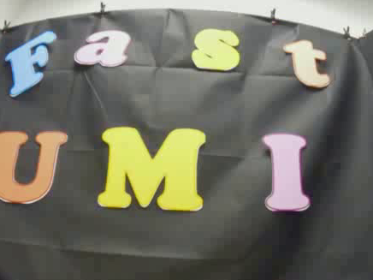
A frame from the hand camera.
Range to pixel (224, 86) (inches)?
Close to 40.5 inches.
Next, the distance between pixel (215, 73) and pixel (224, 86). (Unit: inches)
About 3.1 inches apart.
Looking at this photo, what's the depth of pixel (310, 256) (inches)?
I'd estimate 31.4 inches.
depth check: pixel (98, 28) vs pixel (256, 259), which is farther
Pixel (98, 28).
